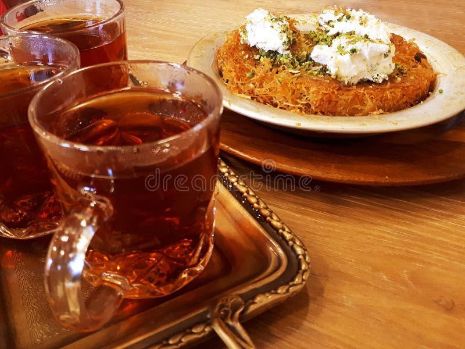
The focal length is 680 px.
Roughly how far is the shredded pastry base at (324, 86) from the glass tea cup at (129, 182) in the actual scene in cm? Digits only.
19.8

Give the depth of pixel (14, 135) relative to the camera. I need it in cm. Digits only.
28.8

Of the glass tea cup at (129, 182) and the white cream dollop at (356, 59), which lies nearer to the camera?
glass tea cup

